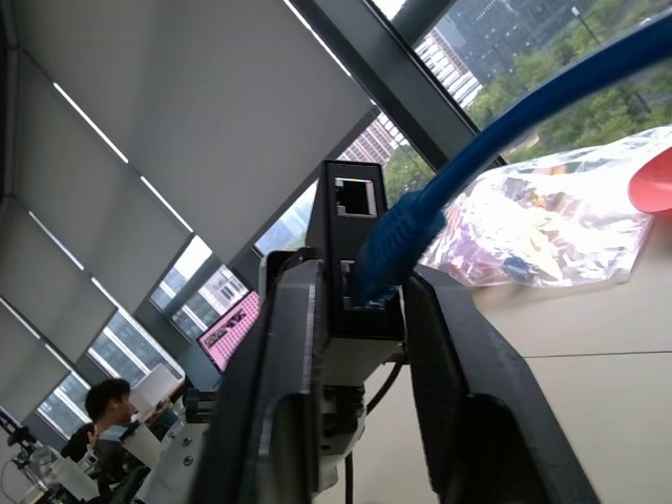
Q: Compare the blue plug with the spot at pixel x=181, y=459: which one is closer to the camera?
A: The blue plug
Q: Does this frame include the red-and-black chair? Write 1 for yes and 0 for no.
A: 0
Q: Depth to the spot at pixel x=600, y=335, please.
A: Roughly 370 mm
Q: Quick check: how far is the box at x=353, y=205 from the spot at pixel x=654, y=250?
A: Roughly 426 mm
